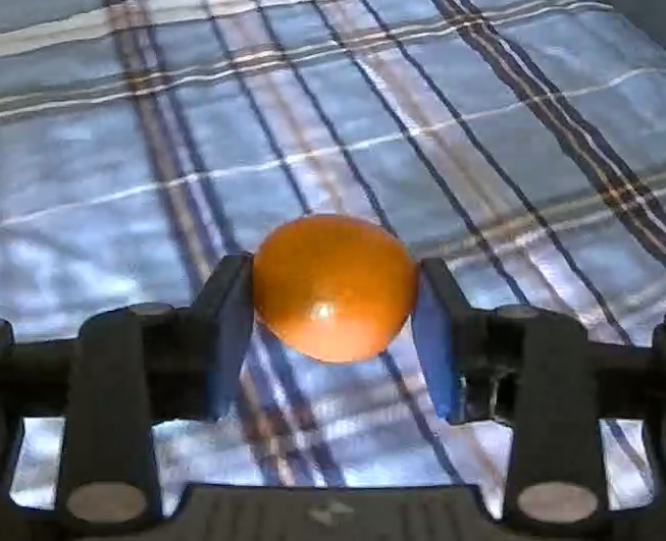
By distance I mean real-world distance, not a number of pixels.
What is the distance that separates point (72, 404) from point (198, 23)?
22.0 centimetres

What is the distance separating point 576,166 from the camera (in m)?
0.233

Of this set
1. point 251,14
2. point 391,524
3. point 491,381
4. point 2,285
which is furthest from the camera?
point 251,14

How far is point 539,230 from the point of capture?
8.55 inches

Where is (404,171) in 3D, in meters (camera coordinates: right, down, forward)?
(0.022, -0.030, 0.232)

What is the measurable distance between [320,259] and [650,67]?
187mm

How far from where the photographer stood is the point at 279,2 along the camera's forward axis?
285 millimetres

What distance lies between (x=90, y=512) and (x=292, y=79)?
212 millimetres

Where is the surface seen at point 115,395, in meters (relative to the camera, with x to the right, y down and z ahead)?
(-0.025, 0.015, 0.086)

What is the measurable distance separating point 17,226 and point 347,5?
0.155 metres

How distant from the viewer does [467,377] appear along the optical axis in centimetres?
11.2

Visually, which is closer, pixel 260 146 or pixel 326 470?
pixel 326 470

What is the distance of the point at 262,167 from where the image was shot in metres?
0.230

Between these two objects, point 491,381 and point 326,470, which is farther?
point 326,470

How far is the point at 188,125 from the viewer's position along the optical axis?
0.240 m

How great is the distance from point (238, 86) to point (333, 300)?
0.132 m

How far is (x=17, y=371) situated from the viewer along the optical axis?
94 mm

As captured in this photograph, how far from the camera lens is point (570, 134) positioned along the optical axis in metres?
0.243

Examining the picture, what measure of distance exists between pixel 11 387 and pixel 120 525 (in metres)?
0.038

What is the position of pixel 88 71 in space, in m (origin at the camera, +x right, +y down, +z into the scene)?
(-0.087, -0.068, 0.255)

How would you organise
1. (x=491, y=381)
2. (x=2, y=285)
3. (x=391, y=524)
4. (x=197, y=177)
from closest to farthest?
(x=391, y=524) < (x=491, y=381) < (x=2, y=285) < (x=197, y=177)

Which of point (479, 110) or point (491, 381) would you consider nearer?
point (491, 381)

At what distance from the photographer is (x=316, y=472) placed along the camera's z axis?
6.74 inches
